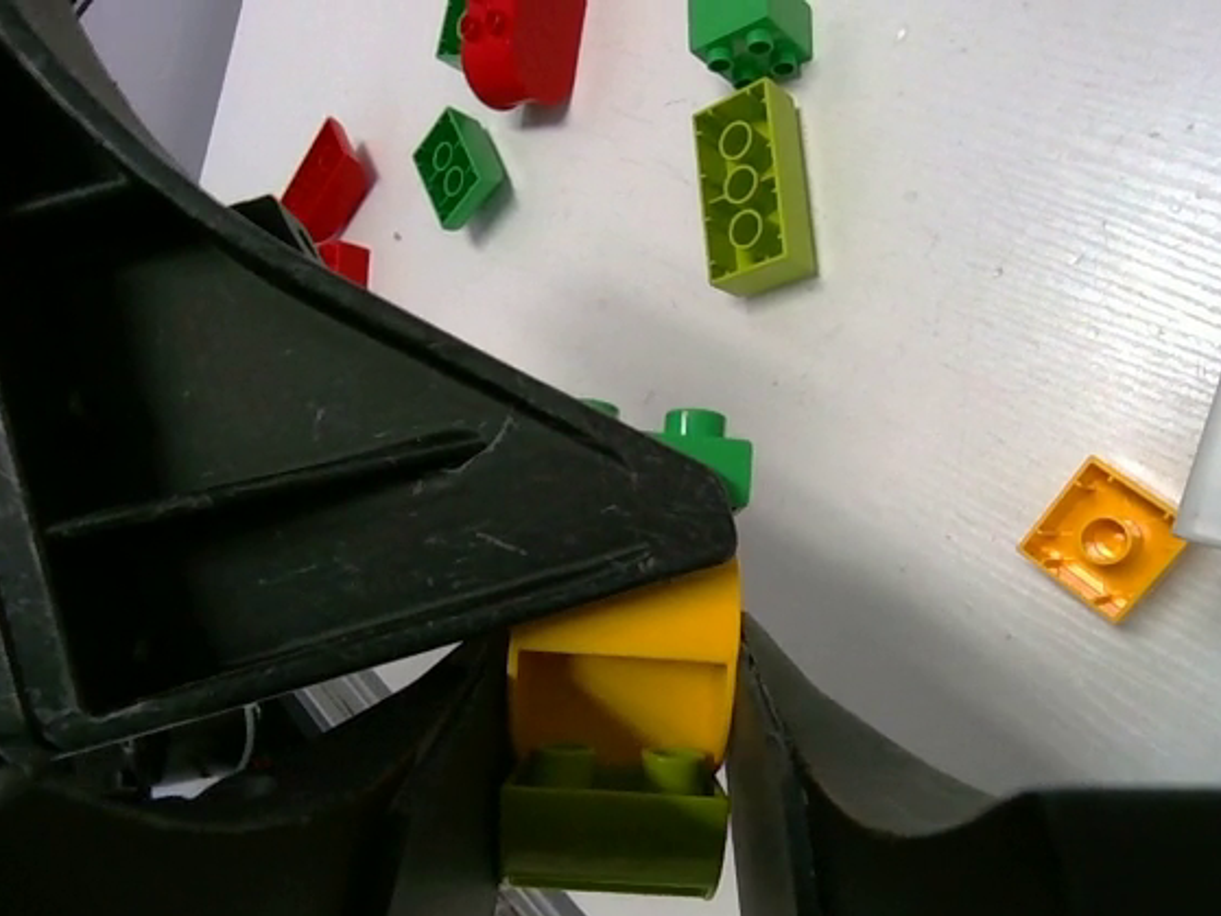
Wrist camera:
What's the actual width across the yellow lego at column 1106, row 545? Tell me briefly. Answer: Just about 3.1 cm.
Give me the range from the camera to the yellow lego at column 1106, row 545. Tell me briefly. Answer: Approximately 22.5 cm.
